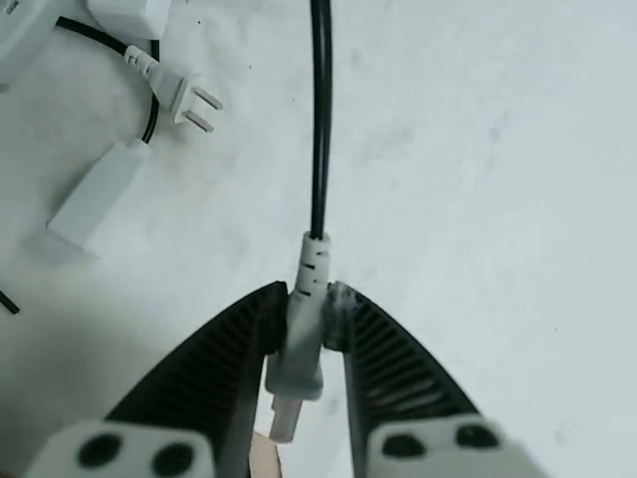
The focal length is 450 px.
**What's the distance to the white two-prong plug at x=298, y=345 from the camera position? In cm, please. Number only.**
12.6

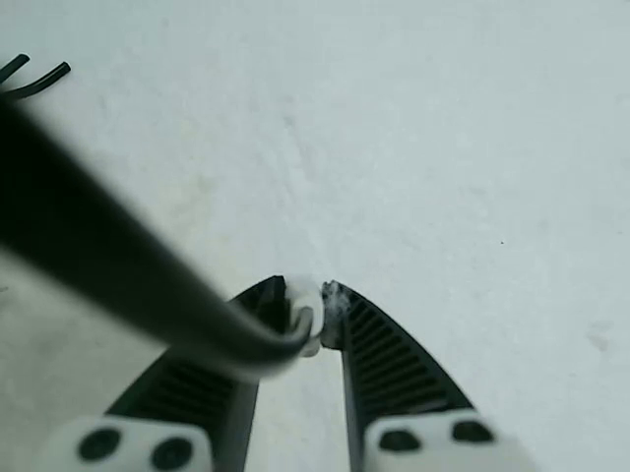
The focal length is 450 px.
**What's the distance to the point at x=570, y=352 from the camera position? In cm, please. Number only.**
21.2

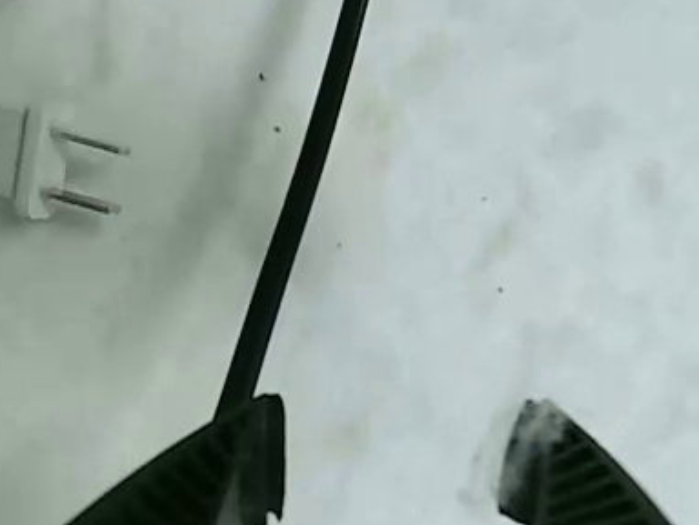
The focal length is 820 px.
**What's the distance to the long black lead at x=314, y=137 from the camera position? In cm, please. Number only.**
18.0

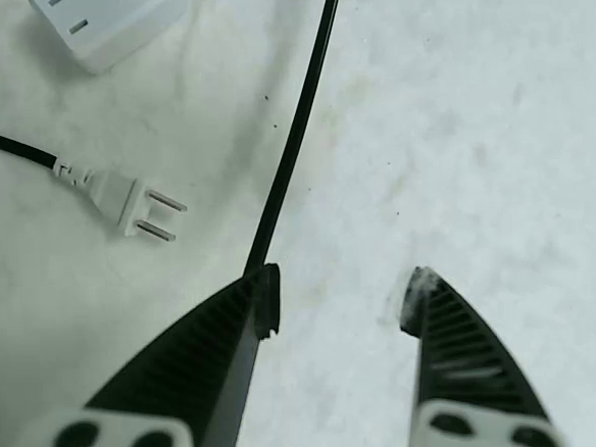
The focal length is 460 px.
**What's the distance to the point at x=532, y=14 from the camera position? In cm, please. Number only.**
19.0

